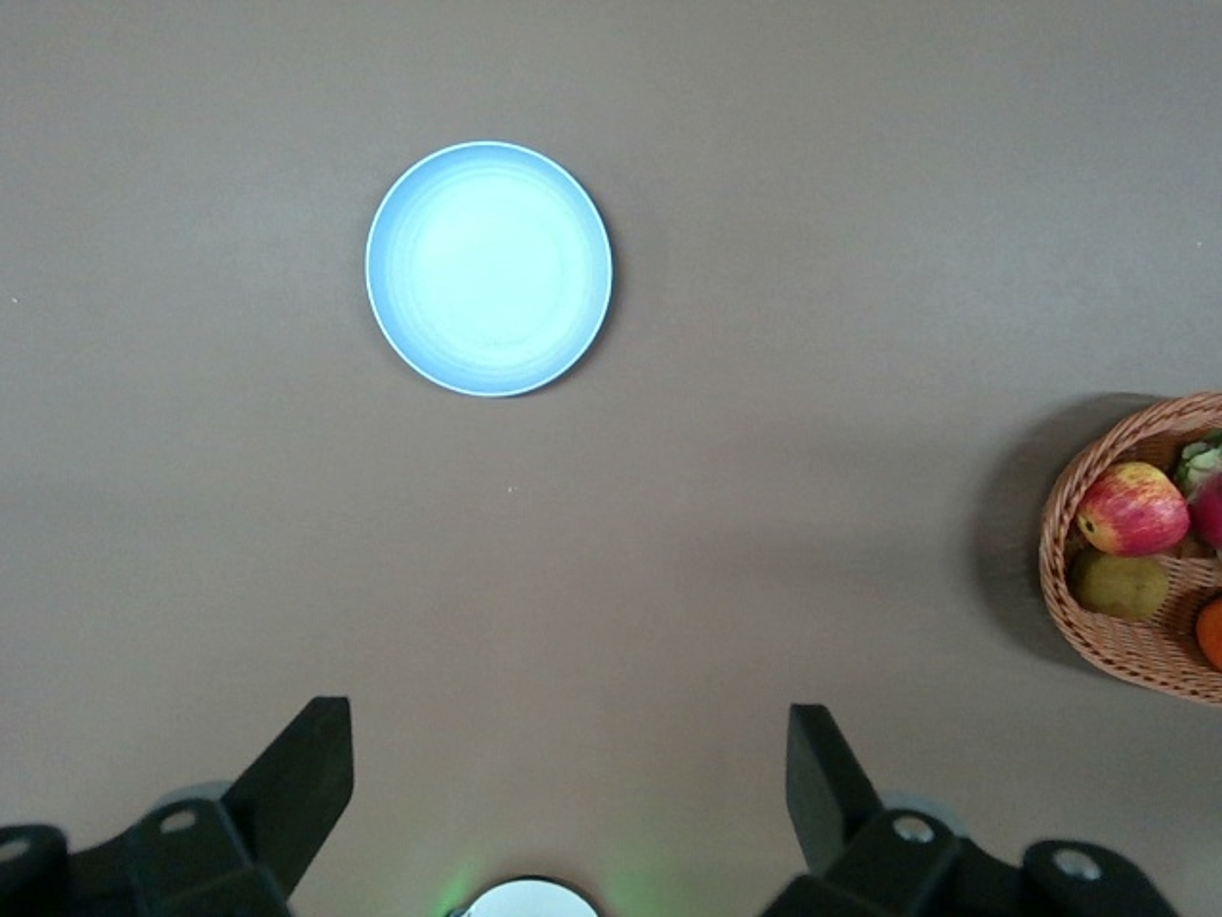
Operator: Would someone be mistaken to describe the blue plate @ (x=489, y=249) as smaller than the apple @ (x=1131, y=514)?
Robot: Yes.
Operator: Pushing the apple from its right side in the image, would it travel toward the middle or the edge of the photo?
Robot: The middle.
Operator: Which one would be too big for the other's tight-fitting case, the blue plate @ (x=489, y=249) or the apple?
Robot: The blue plate.
